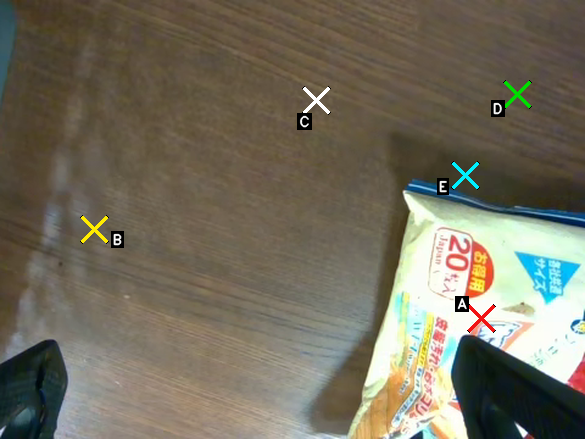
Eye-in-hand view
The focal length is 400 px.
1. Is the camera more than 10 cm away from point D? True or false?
True
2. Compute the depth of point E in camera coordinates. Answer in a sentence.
Seen from the camera, point E lies at a depth of 25.8 cm.
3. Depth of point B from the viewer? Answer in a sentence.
The distance between the camera and point B comes out to 26.0 cm.
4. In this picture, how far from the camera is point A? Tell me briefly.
Point A appears at a camera distance of 22.4 cm.
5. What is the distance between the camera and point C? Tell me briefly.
Point C lies at roughly 24.6 cm from the camera.
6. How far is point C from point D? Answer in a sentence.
The distance separating point C and point D is roughly 12.1 cm.
